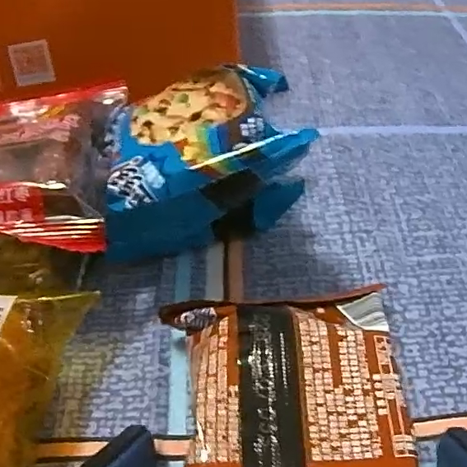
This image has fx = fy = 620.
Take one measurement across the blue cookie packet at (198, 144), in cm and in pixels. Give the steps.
Real span ≈ 6.1 cm
Edge pixels: (181, 80), (224, 238)
Apparent span = √((224 − 181)² + (238 − 80)²) = 164 px
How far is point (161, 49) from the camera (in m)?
0.26
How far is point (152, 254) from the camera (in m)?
0.22
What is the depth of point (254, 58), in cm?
31.4
